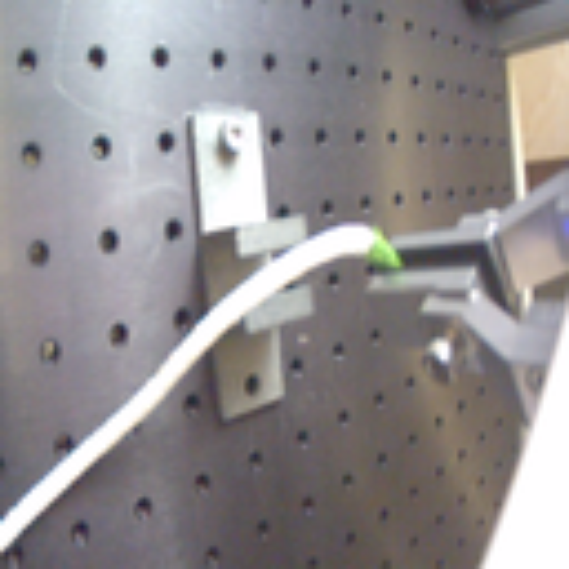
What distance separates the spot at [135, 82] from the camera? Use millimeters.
roughly 154 millimeters
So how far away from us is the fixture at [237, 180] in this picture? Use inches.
roughly 6.9 inches
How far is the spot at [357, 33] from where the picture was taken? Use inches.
roughly 8.6 inches
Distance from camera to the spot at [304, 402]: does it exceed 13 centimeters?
yes
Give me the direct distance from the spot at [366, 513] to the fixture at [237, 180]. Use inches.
roughly 5.6 inches
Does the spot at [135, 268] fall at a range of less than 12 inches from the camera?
yes
